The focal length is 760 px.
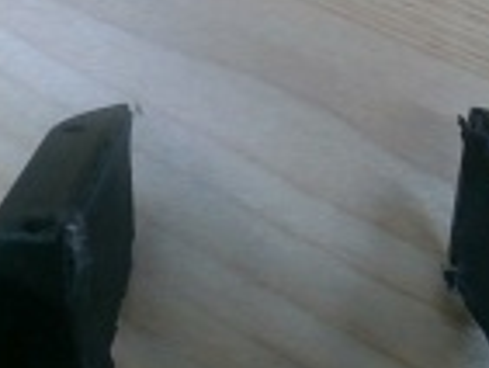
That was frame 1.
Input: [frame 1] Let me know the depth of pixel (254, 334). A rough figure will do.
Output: The distance between the lens and pixel (254, 334) is 11 cm.
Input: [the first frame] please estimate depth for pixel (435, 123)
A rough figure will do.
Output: Pixel (435, 123) lies at roughly 12 cm from the camera.
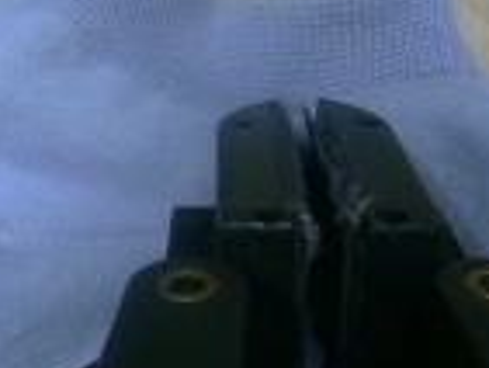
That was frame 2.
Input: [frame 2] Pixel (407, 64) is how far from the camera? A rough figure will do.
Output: The distance between the lens and pixel (407, 64) is 10 cm.
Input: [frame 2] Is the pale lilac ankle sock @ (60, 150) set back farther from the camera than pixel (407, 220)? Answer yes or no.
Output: Yes
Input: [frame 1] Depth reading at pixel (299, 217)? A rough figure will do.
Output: Pixel (299, 217) appears at a camera distance of 11 cm.
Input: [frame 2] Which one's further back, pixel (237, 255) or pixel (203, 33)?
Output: In terms of distance to the camera, between pixel (237, 255) and pixel (203, 33) the larger belongs to pixel (203, 33).
